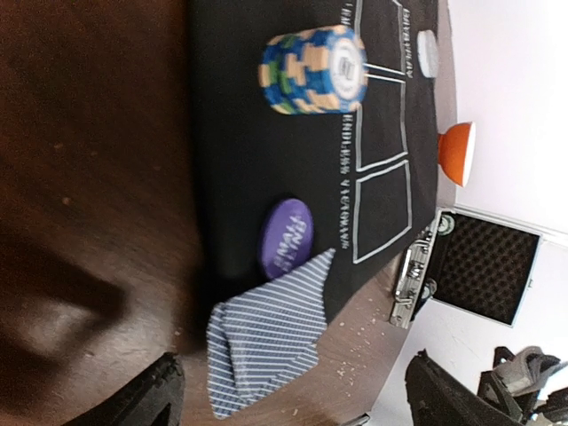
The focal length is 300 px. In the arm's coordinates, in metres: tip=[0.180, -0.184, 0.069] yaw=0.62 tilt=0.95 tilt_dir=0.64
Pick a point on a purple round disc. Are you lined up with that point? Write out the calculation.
Purple round disc: at (287, 241)
Spot straight below the gripper: (211, 322)
Offset right in the image ≈ 0.056 m
Offset up in the image ≈ 0.014 m
Image right, in the arm's axes = (cos(yaw), sin(yaw)) = (cos(0.62), sin(0.62)) = (0.814, 0.581)
Image up, in the arm's axes = (-sin(yaw), cos(yaw)) = (-0.581, 0.814)
Move = offset right × image right + offset up × image up = 0.056 × (0.814, 0.581) + 0.014 × (-0.581, 0.814) = (0.037, 0.044) m
Target = tip + move = (0.180, -0.184) + (0.037, 0.044) = (0.217, -0.140) m
Distance to move = √(0.037² + 0.044²) = 0.057 m
Lined up (within 0.02 m)? 0.057 ≥ 0.02, so no
